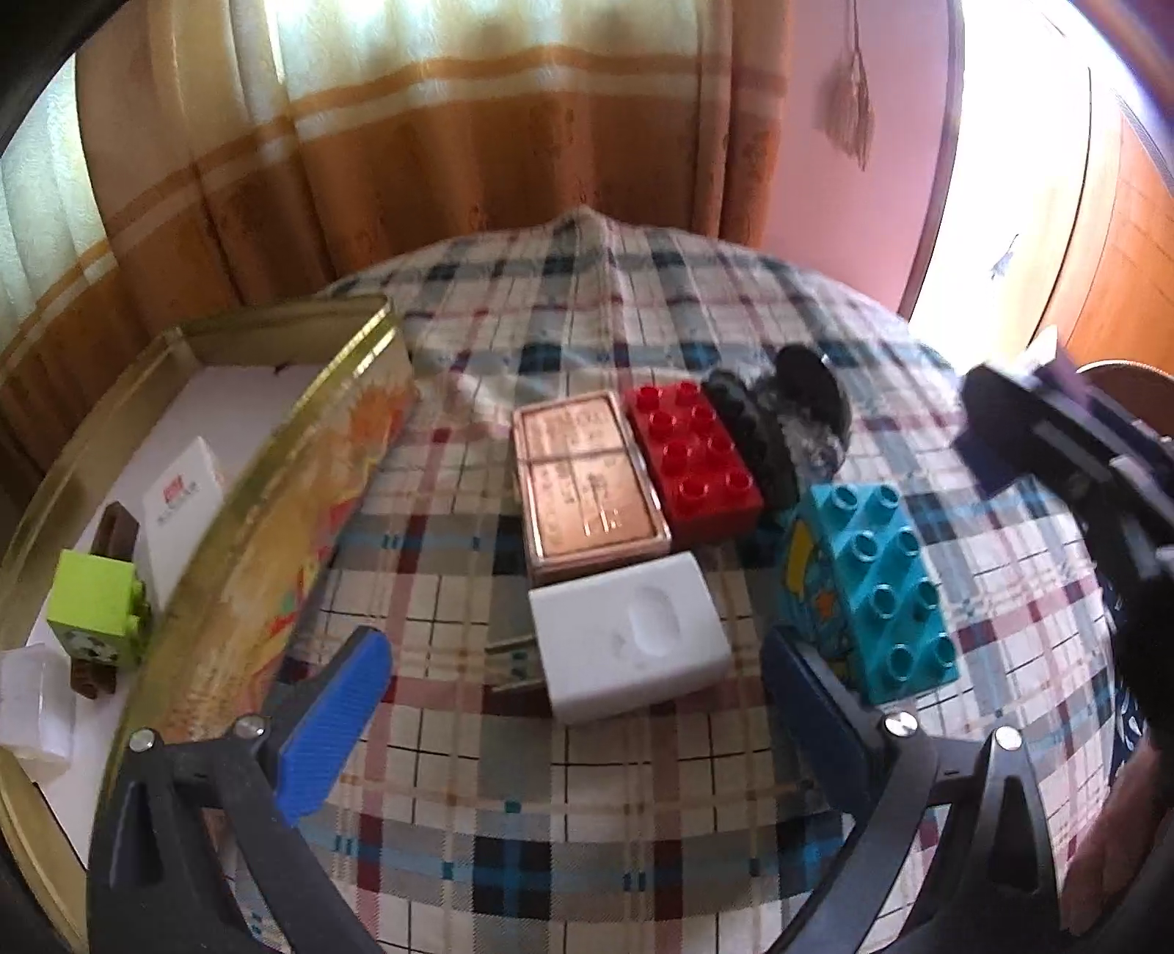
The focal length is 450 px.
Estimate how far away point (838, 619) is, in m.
0.096
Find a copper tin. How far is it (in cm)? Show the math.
Pixel: (588, 485)
Edges: (521, 497), (645, 470)
Size in the image = sqrt((645 - 521)**2 + (497 - 470)**2) = 127 px
Real size ~ 4.1 cm
Distance = focal length * real size / size in the image = 450 * 4.1 / 127 = 14.5 cm
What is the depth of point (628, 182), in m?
0.494
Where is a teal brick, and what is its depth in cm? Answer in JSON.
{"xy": [877, 584], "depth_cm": 9.3}
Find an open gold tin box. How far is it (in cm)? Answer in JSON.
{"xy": [331, 456], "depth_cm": 13.7}
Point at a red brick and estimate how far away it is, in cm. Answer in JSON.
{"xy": [694, 459], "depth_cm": 14.6}
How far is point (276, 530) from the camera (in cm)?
11.4
